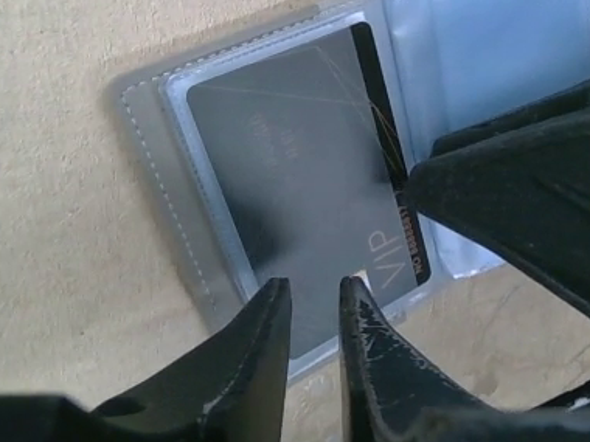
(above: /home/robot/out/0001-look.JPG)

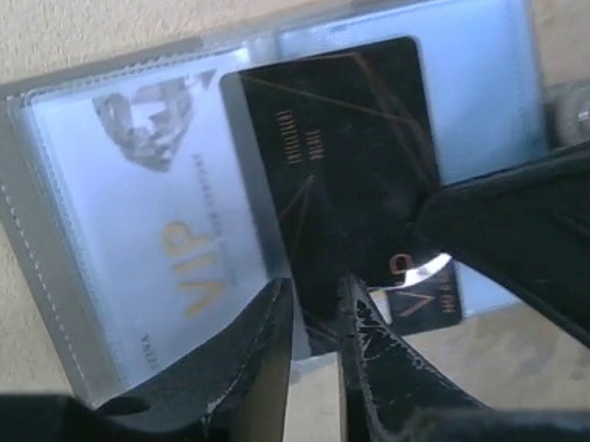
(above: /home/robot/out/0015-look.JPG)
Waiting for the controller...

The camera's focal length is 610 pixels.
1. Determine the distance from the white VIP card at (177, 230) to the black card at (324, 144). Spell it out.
Five centimetres.
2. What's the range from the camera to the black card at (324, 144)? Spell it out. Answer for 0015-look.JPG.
Sixteen centimetres.
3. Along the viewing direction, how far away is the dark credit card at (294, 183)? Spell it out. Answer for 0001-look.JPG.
Seventeen centimetres.
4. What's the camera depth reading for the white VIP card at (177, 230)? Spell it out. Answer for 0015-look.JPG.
Sixteen centimetres.
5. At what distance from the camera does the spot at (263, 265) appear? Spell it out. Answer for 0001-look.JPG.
Seventeen centimetres.
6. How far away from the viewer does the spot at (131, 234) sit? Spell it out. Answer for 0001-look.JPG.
Sixteen centimetres.
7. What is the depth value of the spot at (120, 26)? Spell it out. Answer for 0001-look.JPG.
Fourteen centimetres.
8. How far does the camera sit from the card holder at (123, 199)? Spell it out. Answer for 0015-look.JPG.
Sixteen centimetres.
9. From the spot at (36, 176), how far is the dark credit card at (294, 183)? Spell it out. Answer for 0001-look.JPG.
Six centimetres.
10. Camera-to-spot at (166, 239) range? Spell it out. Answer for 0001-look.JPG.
Sixteen centimetres.
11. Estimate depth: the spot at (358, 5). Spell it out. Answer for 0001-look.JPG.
Sixteen centimetres.
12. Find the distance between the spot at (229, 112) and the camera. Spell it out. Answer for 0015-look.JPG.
Sixteen centimetres.
